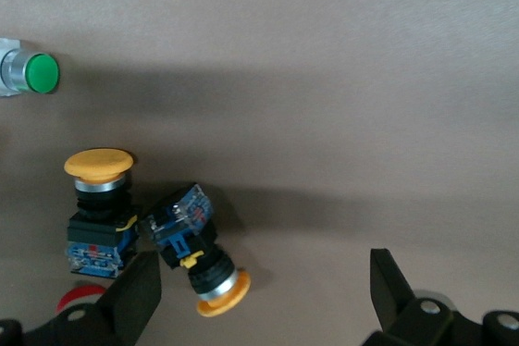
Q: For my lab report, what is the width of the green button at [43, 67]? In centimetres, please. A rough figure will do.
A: 2
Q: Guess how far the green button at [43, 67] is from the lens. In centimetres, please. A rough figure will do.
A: 22
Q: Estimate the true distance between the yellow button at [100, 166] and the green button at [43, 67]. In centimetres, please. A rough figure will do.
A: 7
